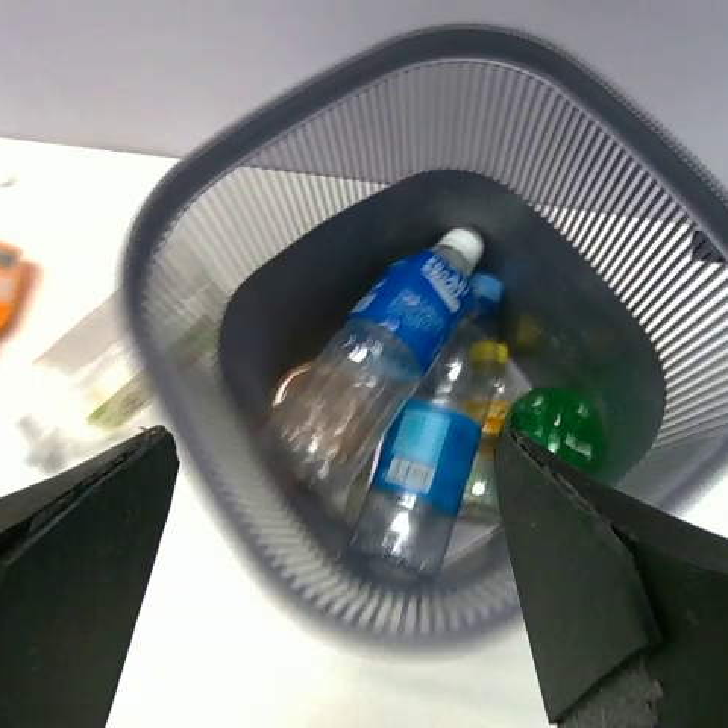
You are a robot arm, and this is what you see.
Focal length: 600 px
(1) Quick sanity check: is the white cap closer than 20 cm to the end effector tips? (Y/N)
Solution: N
